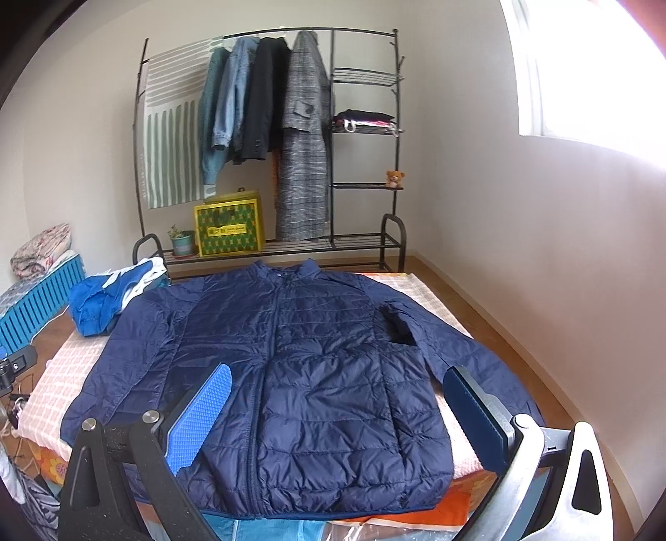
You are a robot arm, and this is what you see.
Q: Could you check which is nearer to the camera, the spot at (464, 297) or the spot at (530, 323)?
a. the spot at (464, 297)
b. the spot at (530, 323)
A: b.
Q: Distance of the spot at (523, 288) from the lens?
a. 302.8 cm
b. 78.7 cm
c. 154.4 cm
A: b.
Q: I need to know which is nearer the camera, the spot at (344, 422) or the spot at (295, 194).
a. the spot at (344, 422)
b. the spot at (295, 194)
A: a.
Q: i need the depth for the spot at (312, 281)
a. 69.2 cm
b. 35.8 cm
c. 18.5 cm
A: a.
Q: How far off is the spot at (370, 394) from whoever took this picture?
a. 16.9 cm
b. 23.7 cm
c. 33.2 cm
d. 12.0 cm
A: c.
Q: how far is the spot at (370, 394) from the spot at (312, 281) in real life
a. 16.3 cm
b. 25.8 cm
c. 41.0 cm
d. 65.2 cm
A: c.
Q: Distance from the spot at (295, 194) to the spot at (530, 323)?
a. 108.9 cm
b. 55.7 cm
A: a.
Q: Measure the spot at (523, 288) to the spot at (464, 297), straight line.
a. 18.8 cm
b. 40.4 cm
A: b.
